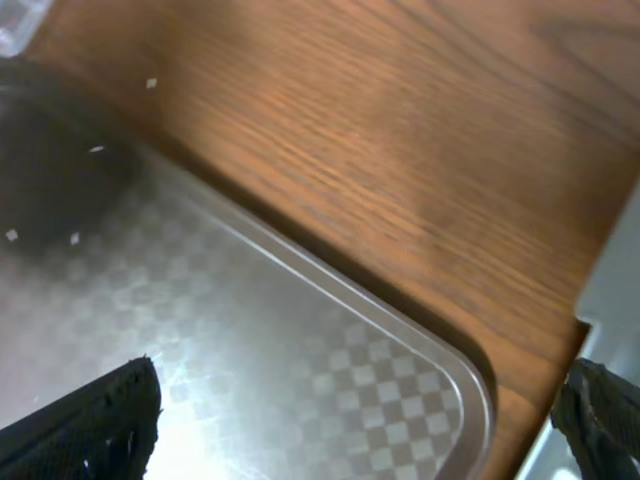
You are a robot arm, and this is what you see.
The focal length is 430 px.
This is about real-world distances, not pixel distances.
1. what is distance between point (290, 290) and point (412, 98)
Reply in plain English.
Best guess: 14.9 centimeters.
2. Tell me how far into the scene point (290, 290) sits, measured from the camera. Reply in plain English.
It's roughly 27.1 centimeters from the lens.
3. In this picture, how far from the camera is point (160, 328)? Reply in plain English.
The depth is 27.4 centimeters.
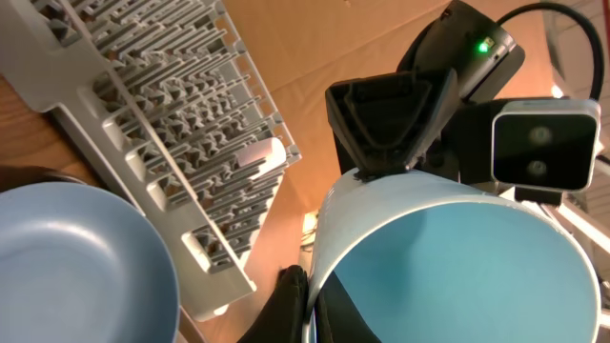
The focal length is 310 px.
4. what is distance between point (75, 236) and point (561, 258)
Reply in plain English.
Best guess: 36.9 centimeters.
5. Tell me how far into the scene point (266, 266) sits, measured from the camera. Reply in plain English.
It's roughly 64.1 centimeters from the lens.
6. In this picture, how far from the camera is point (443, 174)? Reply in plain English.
The depth is 18.3 centimeters.
